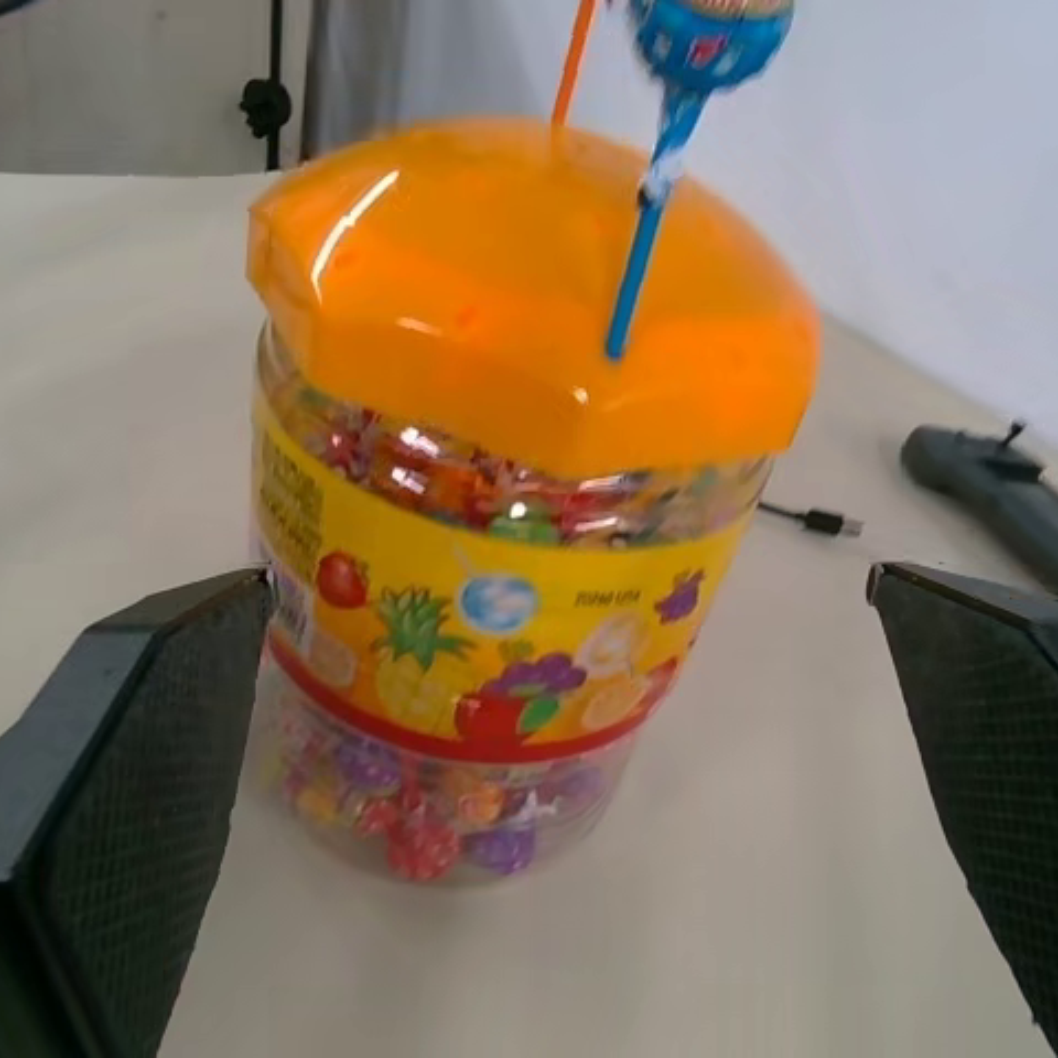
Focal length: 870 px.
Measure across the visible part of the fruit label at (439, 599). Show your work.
True size ≈ 10.5 cm
Opposite edges: (268, 559), (684, 658)
Apparent size = √((684 - 268)² + (658 - 559)²) = 428 px
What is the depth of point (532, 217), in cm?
16.4
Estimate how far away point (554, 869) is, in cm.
26.5
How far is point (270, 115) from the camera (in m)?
1.063
